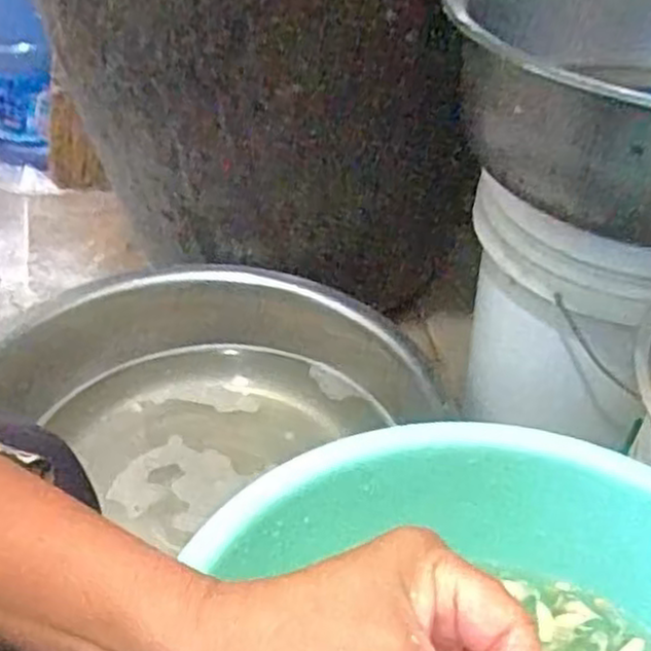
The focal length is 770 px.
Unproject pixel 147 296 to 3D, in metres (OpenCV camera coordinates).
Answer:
(-0.241, -0.028, 1.094)

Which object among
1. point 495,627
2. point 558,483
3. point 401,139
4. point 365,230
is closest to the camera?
point 495,627

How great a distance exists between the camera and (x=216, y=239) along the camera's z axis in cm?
103.6

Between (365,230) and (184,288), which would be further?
(184,288)

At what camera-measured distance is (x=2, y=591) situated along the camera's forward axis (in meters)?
0.263

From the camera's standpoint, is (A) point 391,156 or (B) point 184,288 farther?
(B) point 184,288

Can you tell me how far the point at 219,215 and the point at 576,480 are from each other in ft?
2.223

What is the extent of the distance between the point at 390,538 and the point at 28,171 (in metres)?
1.376

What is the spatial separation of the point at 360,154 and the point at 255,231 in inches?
7.21

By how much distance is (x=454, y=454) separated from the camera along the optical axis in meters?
0.443

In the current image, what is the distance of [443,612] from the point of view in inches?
9.18

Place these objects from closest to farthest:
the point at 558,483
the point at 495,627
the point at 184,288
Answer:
the point at 495,627 < the point at 558,483 < the point at 184,288

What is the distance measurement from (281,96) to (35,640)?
70.5 centimetres

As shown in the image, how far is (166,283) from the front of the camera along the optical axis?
1024 millimetres

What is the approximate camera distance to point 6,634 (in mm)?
265

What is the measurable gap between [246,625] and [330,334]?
0.806 meters

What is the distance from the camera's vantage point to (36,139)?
4.807 feet

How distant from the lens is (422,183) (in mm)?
867

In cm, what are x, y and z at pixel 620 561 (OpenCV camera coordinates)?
(17.3, 13.8, 43.2)

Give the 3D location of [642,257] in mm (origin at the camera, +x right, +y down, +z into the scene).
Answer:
(266, -49, 680)

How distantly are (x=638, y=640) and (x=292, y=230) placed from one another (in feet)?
2.183

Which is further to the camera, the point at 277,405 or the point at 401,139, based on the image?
the point at 277,405

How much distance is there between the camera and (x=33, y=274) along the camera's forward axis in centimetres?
129.7
